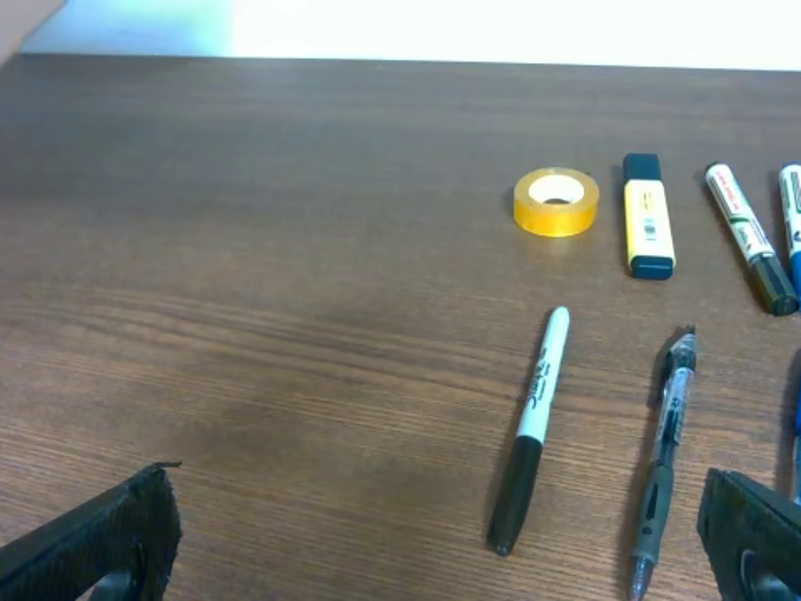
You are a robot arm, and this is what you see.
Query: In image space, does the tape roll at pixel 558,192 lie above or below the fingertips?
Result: Above
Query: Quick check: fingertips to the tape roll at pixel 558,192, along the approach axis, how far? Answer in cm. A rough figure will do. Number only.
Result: 29
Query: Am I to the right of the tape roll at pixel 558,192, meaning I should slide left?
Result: No
